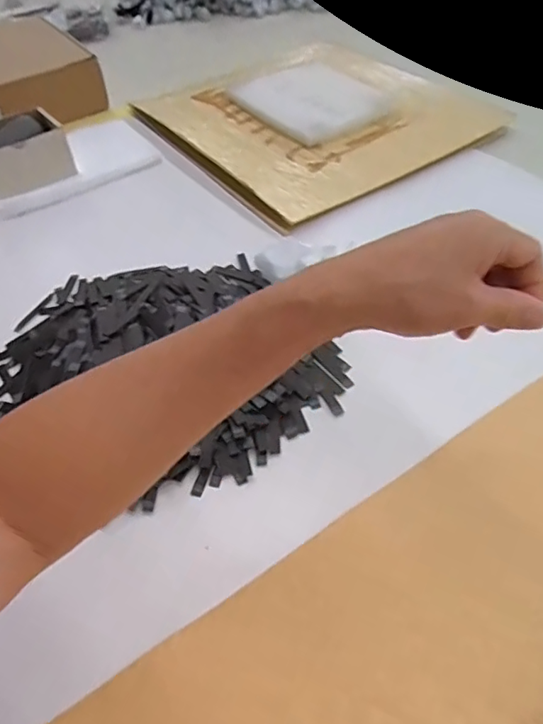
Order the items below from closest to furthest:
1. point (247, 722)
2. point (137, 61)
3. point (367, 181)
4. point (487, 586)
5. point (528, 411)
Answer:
point (247, 722), point (487, 586), point (528, 411), point (367, 181), point (137, 61)

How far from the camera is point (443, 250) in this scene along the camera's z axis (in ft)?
0.923

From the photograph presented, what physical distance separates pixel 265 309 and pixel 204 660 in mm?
242

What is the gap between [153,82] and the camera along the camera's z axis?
3.504ft

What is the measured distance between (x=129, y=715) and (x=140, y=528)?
0.125m

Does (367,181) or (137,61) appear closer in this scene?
(367,181)

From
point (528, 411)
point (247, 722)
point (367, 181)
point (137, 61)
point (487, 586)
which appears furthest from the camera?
point (137, 61)

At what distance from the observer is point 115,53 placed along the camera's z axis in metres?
1.106

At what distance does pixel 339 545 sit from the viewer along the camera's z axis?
0.414 meters

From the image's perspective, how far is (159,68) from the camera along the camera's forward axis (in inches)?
43.08

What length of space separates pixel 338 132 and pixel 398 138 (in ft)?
0.273

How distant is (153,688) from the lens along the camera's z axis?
0.360 meters

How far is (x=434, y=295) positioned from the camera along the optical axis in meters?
0.279

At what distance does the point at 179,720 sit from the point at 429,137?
2.395 feet

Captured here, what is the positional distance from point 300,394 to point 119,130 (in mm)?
526

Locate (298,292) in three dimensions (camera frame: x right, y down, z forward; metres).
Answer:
(0.014, -0.035, 0.284)

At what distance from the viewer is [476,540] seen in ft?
1.352

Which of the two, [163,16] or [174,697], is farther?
[163,16]

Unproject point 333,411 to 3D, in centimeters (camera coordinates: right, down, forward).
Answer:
(5.5, 4.4, 49.6)

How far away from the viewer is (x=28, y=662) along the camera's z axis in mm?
374

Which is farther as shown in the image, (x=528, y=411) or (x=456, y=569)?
(x=528, y=411)

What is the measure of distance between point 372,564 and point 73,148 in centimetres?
67.1

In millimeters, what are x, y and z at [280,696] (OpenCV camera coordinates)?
(6, 212, 357)
